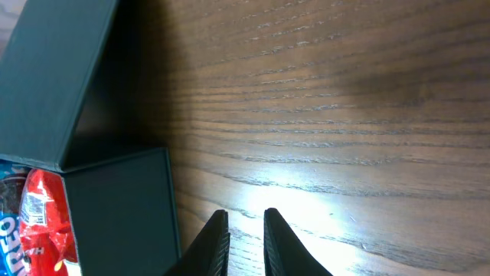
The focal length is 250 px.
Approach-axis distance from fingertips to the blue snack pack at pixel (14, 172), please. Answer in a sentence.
Moving straight along its axis, the tool tip reaches the level of the blue snack pack at pixel (14, 172) after 12.4 centimetres.
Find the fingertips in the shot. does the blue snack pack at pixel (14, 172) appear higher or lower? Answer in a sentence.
The blue snack pack at pixel (14, 172) is higher in the shot.
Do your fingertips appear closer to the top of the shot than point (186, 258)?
Yes.
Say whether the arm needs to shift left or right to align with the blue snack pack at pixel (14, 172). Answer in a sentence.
To bring the tool in line with the blue snack pack at pixel (14, 172), nudge it left.
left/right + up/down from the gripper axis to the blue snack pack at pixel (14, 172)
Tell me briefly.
The gripper should go 21.7 centimetres left and 5.6 centimetres down.
